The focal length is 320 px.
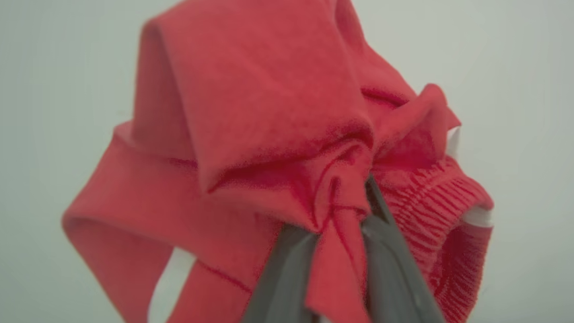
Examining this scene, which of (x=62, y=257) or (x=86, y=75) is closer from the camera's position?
(x=86, y=75)

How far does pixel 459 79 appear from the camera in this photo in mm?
388

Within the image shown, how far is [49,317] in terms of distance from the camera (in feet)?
1.50

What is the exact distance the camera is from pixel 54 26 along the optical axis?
1.196 feet

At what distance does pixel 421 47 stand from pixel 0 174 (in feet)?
1.74

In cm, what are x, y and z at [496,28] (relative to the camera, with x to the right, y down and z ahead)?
(26.6, -17.2, 37.3)

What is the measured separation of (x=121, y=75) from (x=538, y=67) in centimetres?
52.6

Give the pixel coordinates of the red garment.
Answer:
(253,86)

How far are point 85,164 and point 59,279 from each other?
0.17 m

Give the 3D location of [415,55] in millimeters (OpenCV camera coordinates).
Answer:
(160, -133, 380)

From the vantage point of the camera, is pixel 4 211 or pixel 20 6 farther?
pixel 4 211

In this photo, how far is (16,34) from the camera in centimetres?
36.5

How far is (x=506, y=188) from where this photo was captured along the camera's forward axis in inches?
16.90

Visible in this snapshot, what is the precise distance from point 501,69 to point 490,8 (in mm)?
78

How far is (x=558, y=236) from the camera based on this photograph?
0.46 meters

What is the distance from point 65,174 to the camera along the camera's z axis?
407mm

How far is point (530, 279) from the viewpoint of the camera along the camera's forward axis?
474 mm

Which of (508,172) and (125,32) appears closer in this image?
(125,32)
